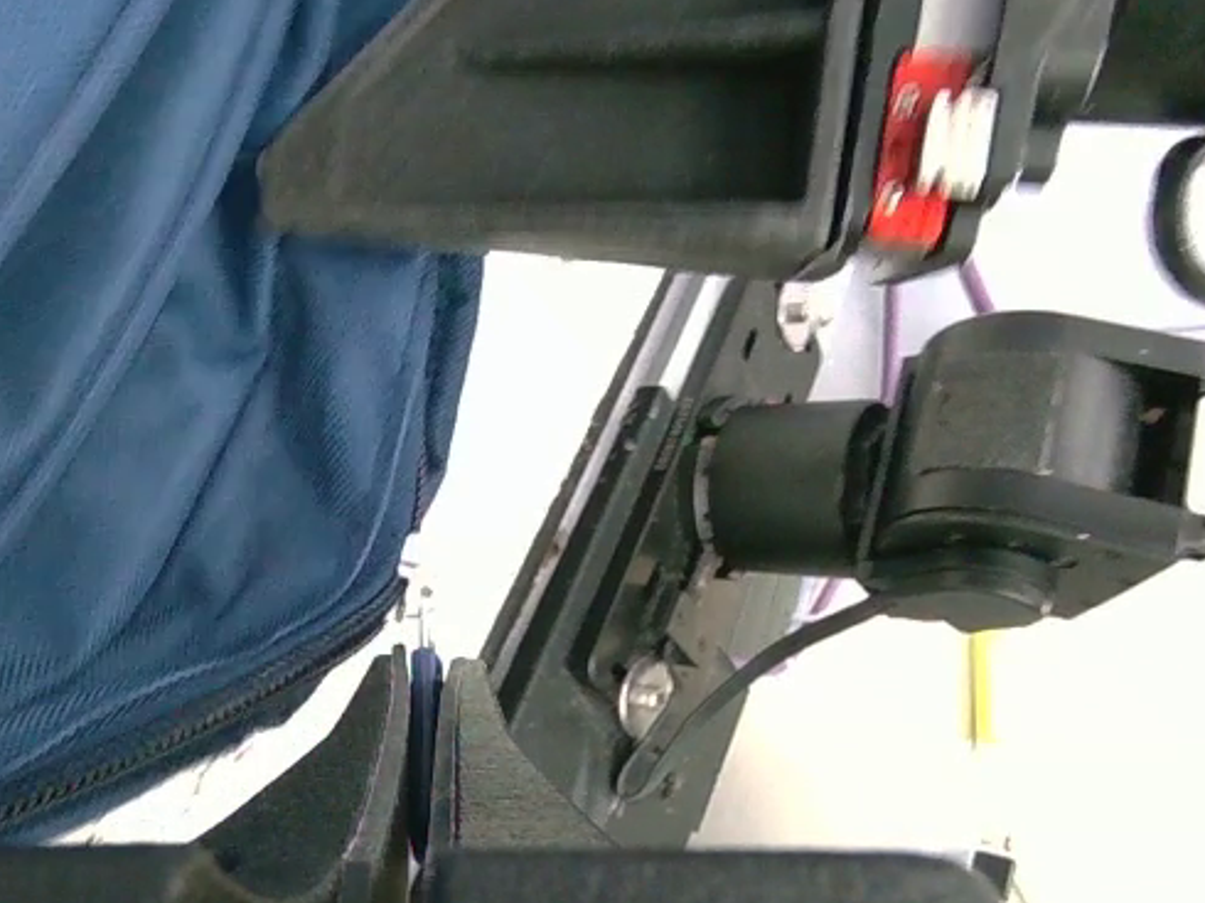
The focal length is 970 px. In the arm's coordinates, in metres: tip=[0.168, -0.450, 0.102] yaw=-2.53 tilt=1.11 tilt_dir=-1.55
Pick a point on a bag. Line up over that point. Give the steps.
Bag: pixel (13, 129)
Spot straight below the gripper: (232, 649)
Gap right in the image ≈ -0.055 m
Gap up in the image ≈ 0.073 m
Image right, in the arm's axes = (cos(yaw), sin(yaw)) = (cos(-2.53), sin(-2.53)) = (-0.819, -0.574)
Image up, in the arm's axes = (-sin(yaw), cos(yaw)) = (0.574, -0.819)
Move = gap right * image right + gap up * image up = -0.055 * (-0.819, -0.574) + 0.073 * (0.574, -0.819) = (0.087, -0.028) m
Target = tip + move = (0.168, -0.450) + (0.087, -0.028) = (0.255, -0.478) m
Length of the move = sqrt(0.087^2 + (-0.028)^2) = 0.091 m
Lined up to begin with (within 0.02 m)? 0.091 >= 0.02, so no
